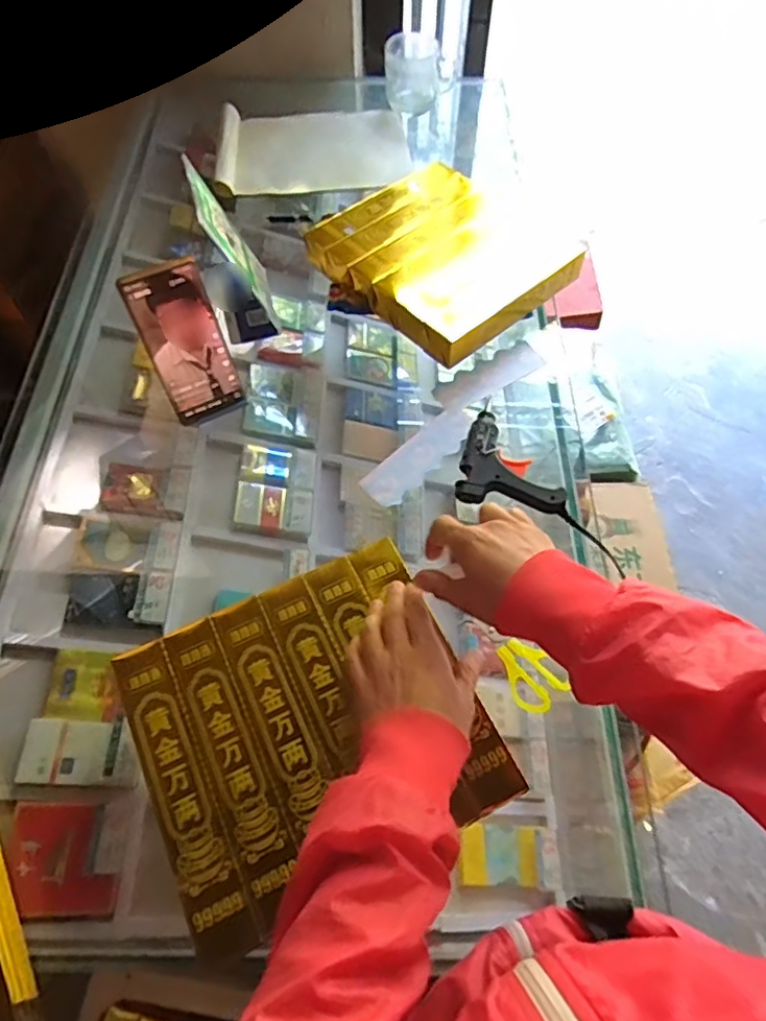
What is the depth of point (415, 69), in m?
0.91
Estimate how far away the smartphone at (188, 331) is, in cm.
63.2
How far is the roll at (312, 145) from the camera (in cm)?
92.7
